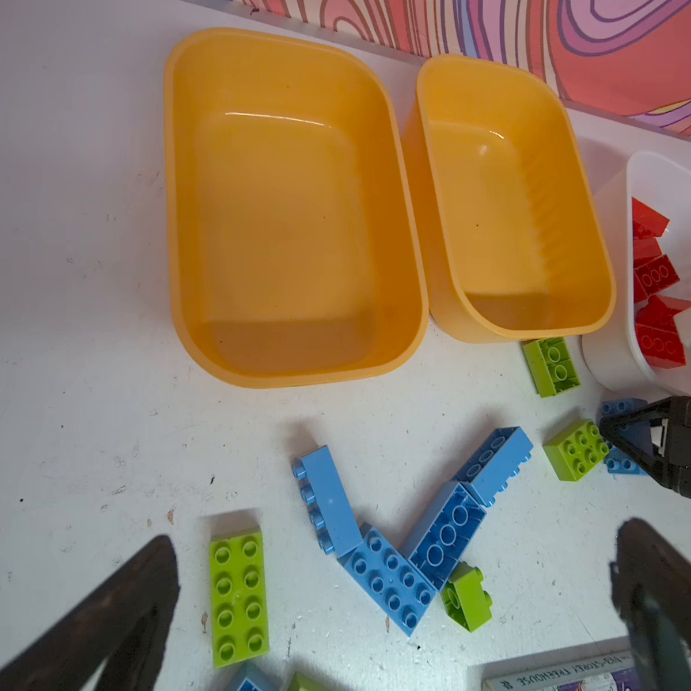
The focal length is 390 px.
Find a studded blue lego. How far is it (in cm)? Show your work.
Position in the image: (397, 586)
Edges: (357, 547), (423, 613)
Apparent span = √((423 - 357)² + (613 - 547)²) = 93 px
Real span ≈ 6.1 cm
Depth = focal length × real span / apparent span = 390 × 6.1 / 93 = 25.6 cm
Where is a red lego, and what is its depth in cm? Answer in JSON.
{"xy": [666, 349], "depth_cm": 39.2}
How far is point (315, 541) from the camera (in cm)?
27.2
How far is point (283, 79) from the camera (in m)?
0.314
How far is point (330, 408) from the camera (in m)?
0.299
